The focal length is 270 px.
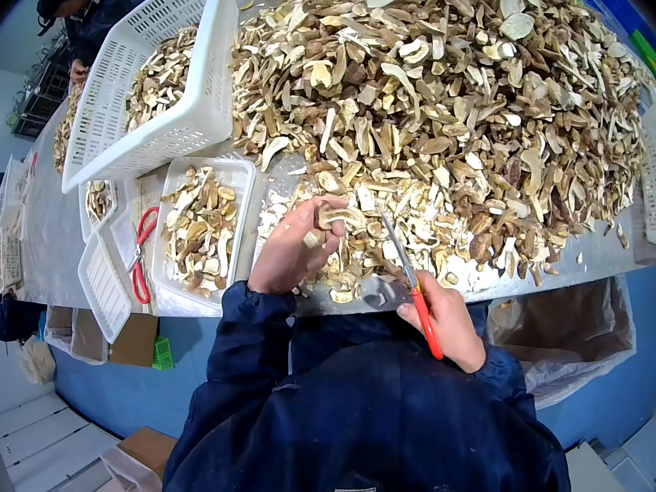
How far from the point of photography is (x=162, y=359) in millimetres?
1322

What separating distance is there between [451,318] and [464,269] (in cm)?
13.3

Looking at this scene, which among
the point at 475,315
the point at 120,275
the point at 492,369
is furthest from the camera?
the point at 120,275

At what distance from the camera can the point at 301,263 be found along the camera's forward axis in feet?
1.033

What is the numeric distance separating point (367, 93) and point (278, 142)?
0.174m

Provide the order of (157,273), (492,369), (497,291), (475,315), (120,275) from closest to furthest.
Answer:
1. (492,369)
2. (497,291)
3. (475,315)
4. (157,273)
5. (120,275)

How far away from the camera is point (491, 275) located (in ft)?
1.210

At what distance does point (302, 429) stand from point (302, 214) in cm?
21.1

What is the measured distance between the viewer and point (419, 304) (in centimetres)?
28.3

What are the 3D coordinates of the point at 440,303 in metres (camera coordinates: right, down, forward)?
(0.131, 0.066, 0.282)

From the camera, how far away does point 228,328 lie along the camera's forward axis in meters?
0.323

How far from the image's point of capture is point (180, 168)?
1.472 ft

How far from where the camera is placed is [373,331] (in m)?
0.423

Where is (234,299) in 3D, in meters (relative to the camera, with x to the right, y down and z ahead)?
(-0.111, 0.062, 0.296)

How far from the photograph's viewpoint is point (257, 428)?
196 millimetres

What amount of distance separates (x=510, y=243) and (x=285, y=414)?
0.393 m

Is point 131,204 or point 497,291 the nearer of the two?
point 497,291

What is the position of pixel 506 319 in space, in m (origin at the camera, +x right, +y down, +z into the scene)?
(0.768, 0.302, 0.911)

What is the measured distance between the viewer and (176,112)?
0.264m

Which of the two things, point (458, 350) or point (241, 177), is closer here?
point (458, 350)

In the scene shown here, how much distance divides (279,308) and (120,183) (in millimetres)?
574

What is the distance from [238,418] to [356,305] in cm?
25.4
